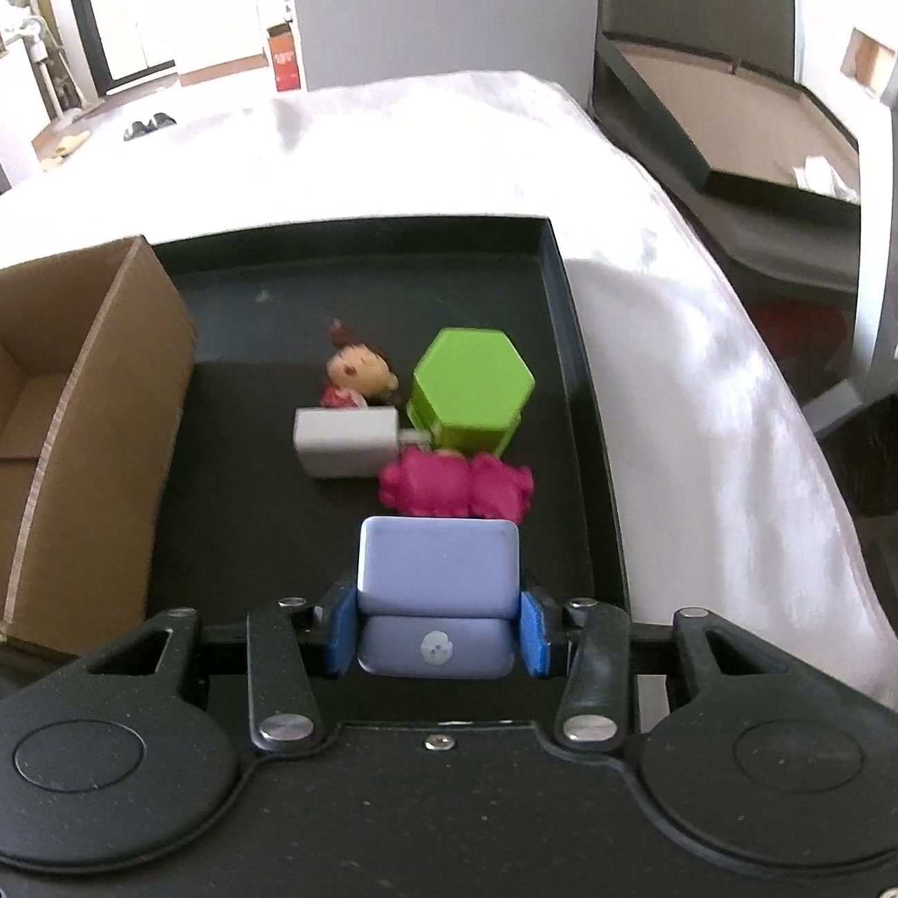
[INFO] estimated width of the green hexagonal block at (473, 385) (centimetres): 4.9
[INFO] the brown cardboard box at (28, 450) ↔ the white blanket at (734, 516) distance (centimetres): 41.5
